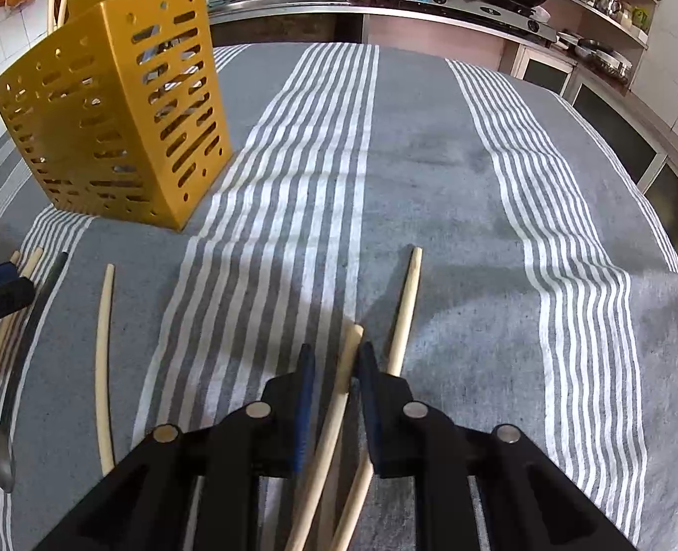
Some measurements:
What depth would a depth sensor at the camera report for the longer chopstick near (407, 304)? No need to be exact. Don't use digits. thirteen centimetres
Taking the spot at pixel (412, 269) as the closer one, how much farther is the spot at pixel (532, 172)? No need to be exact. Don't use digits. five centimetres
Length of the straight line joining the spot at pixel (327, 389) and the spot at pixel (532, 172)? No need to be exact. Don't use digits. twenty-one centimetres
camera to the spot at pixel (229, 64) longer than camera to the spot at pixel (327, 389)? yes
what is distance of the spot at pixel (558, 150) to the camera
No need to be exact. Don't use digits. twenty-two centimetres
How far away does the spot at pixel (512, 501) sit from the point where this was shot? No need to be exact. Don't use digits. four centimetres
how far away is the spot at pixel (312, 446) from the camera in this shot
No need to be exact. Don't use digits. ten centimetres
